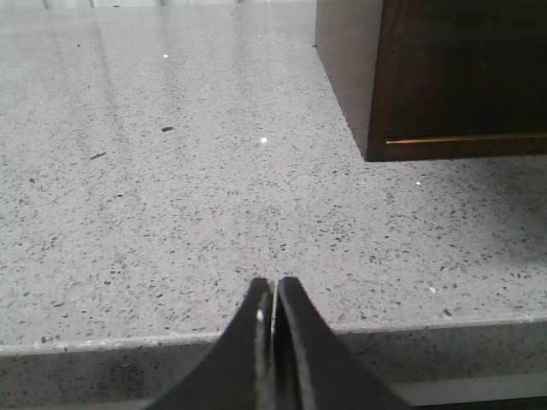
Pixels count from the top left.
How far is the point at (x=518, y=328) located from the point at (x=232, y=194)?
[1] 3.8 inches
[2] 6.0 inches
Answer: [2]
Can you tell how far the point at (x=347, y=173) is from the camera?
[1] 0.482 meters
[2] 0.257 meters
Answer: [2]
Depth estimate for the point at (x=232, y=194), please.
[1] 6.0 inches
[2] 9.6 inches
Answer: [2]
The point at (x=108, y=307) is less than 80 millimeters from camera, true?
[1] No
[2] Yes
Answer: [1]
